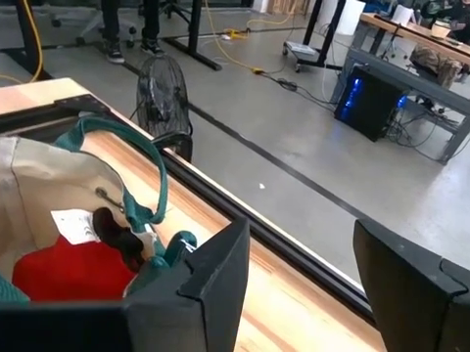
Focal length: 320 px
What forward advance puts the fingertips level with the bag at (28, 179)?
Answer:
about 15.8 centimeters
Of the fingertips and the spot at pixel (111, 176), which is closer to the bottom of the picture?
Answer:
the fingertips
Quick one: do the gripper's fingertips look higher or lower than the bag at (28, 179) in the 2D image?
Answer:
lower
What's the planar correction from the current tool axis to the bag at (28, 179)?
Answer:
left: 22.6 centimeters and down: 4.3 centimeters
